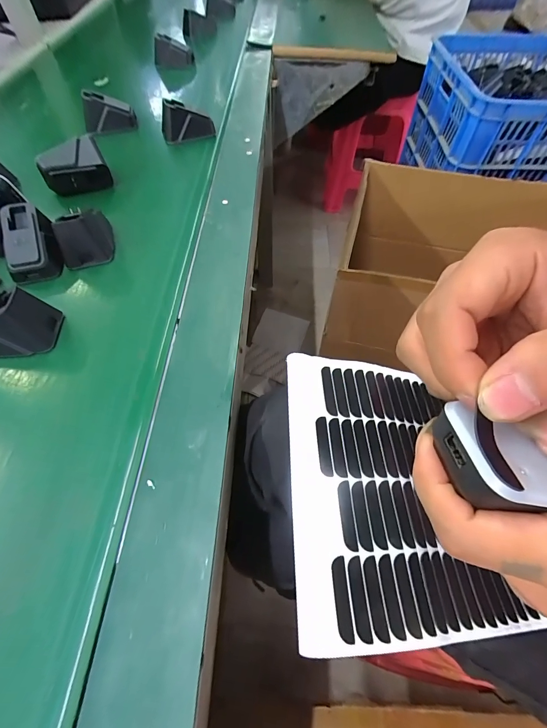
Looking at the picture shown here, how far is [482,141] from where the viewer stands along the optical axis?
25.15 inches

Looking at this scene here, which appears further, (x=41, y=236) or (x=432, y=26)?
(x=432, y=26)

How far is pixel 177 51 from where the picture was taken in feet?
1.97

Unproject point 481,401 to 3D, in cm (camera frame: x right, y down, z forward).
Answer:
(7.5, 1.4, 11.9)

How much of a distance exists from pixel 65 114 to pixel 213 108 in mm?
358

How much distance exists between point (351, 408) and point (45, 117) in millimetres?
990

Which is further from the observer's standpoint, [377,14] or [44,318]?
[377,14]

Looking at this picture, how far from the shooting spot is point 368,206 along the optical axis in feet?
2.40

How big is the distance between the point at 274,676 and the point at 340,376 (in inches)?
19.67

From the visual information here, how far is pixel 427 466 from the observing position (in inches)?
5.21

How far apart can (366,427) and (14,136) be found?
1006 millimetres

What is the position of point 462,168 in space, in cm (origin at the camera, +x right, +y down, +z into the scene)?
(38.6, -40.1, 66.8)

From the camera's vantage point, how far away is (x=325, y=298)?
49.83 inches

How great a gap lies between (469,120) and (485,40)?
36.4cm

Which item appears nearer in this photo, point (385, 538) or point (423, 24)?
point (385, 538)

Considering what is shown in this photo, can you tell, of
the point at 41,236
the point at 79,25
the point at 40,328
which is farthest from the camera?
the point at 79,25

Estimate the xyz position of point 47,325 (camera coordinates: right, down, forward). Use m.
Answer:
(-0.182, -0.031, 0.263)

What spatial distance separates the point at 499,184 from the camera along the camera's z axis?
0.68 metres

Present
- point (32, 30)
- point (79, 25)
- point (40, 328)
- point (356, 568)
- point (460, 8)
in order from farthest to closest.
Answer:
1. point (460, 8)
2. point (79, 25)
3. point (32, 30)
4. point (40, 328)
5. point (356, 568)

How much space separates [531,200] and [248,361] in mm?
841

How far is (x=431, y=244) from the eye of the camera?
2.598 feet

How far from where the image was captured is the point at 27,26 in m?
0.72

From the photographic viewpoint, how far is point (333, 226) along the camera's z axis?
1.45 meters
